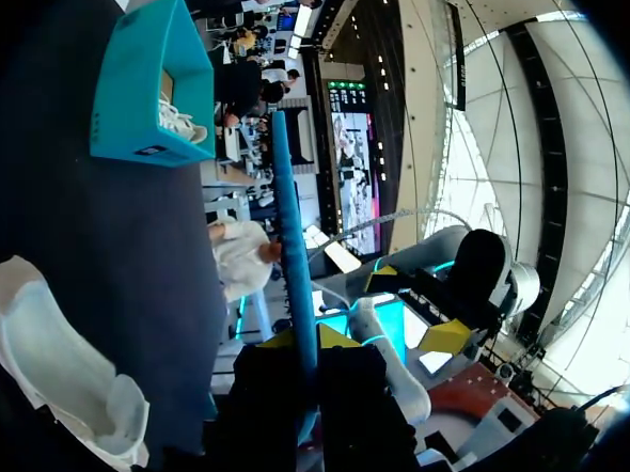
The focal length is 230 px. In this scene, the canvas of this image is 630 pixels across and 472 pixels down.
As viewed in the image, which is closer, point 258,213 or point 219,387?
point 219,387

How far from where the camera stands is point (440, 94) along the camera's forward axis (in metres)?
4.353

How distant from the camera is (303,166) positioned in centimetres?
719.6

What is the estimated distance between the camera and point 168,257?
0.483 m

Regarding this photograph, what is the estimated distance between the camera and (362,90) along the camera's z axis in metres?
6.399

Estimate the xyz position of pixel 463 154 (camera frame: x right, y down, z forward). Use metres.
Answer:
(3.772, -2.068, 4.543)

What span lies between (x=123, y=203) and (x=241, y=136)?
3214mm

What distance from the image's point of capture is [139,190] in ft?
1.192

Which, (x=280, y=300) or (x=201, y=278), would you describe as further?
(x=280, y=300)

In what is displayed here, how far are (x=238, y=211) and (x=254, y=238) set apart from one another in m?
0.487

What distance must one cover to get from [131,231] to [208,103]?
41.9 cm

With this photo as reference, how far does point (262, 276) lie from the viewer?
149.1cm

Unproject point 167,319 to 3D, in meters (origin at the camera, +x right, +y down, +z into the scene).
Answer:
(-0.338, 0.192, 0.411)

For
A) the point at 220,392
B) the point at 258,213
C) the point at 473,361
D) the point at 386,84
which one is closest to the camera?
the point at 220,392

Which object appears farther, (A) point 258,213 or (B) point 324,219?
(B) point 324,219

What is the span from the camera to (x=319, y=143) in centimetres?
704.0

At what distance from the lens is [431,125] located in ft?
16.050

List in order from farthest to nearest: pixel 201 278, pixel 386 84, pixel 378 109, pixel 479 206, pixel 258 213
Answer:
1. pixel 378 109
2. pixel 386 84
3. pixel 479 206
4. pixel 258 213
5. pixel 201 278

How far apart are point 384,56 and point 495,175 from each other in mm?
4547

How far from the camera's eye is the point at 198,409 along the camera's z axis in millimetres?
395

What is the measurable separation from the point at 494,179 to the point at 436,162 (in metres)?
1.686

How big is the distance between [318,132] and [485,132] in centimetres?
505.8

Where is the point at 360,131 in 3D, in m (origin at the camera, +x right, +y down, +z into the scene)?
(1.473, -3.366, 6.668)
